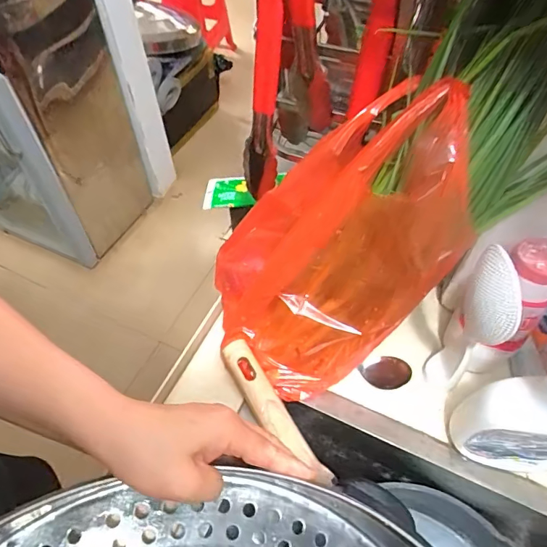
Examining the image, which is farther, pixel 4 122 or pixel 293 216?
pixel 4 122

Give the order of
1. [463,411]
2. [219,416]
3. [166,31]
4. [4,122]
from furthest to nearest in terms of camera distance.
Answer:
[166,31] > [4,122] > [463,411] > [219,416]

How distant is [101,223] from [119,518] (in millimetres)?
1622

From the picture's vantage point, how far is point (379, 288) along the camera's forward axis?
359 mm

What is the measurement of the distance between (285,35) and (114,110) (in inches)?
52.76

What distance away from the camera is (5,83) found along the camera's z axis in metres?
1.016

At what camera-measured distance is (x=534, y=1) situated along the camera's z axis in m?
0.299

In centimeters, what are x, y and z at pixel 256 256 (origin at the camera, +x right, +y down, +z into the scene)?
(-1.8, -1.8, 45.7)

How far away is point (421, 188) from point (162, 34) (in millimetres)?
1732

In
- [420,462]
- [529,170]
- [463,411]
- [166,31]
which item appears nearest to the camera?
[529,170]

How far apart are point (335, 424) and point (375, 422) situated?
0.135ft

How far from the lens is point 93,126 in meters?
1.628

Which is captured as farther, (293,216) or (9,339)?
(293,216)

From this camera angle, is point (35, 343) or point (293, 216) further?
point (293, 216)

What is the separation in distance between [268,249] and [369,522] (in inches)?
10.85

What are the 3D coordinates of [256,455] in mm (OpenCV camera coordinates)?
(-11, 123, 289)

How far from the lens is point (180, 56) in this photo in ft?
5.774

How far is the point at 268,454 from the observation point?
0.291 metres

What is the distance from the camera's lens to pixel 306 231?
0.412 meters

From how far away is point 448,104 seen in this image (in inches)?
12.52

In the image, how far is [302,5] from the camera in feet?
1.117

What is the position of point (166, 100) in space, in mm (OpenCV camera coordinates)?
(-415, -666, 1719)

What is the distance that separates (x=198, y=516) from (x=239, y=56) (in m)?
2.706
